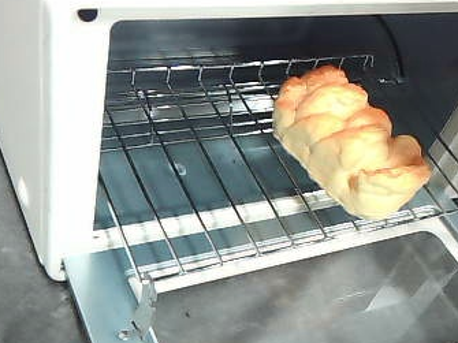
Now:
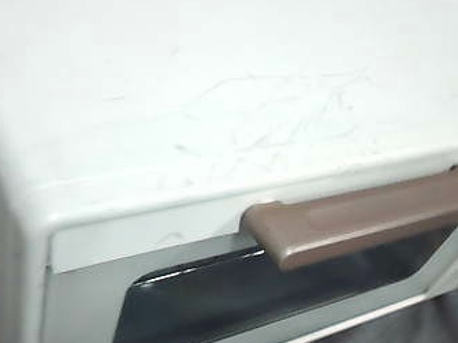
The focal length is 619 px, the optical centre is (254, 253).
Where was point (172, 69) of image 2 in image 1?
out of view
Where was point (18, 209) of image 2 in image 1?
out of view
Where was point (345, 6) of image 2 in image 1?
out of view
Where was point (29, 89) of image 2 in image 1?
out of view
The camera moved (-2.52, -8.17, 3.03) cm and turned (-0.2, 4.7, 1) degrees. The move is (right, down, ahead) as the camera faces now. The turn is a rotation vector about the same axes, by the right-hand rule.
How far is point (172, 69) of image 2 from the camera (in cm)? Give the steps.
Match in image 1: out of view, so can't triangulate
Depth by eye ≈ 25.3 cm
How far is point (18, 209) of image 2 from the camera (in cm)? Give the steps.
Match in image 1: out of view, so can't triangulate
Depth by eye ≈ 19.4 cm
